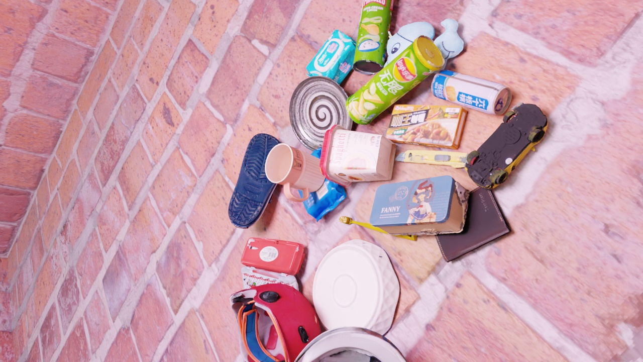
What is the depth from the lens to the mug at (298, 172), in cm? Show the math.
Opposite edges: (265, 159), (320, 187)
Real size parallel to the image plane ≈ 12.9 cm
Size in the image = √((320 − 265)² + (187 − 159)²) = 62 px
Focal length ≈ 460 px
Depth = focal length × real size ÷ size in the image = 460 × 12.9 ÷ 62 = 95.7 cm
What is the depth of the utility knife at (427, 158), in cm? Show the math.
Opposite edges: (399, 153), (466, 161)
Real size parallel to the image plane ≈ 12.8 cm
Size in the image = √((466 − 399)² + (161 − 153)²) = 67 px
Depth = focal length × real size ÷ size in the image = 460 × 12.8 ÷ 67 = 87.9 cm
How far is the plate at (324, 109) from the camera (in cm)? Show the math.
Opposite edges: (315, 76), (315, 149)
Real size parallel to the image plane ≈ 16.9 cm
Size in the image = 149 − 76 = 73 px
Depth = focal length × real size ÷ size in the image = 460 × 16.9 ÷ 73 = 106.5 cm
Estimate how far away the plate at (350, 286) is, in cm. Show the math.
Opposite edges: (356, 239), (356, 327)
Real size parallel to the image plane ≈ 17.4 cm
Size in the image = 327 − 239 = 88 px
Depth = focal length × real size ÷ size in the image = 460 × 17.4 ÷ 88 = 91.0 cm
